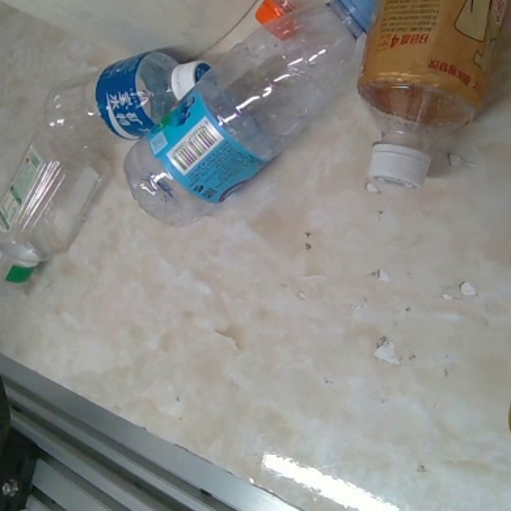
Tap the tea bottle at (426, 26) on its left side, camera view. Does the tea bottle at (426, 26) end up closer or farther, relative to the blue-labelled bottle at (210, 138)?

farther

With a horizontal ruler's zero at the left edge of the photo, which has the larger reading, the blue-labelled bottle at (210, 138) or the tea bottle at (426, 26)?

the tea bottle

